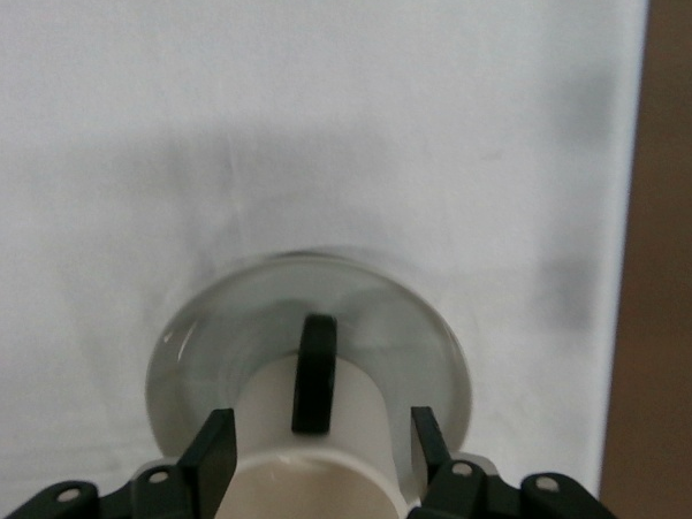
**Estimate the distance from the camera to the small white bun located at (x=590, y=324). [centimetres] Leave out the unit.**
Not in this picture.

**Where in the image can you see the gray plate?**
(x=211, y=343)

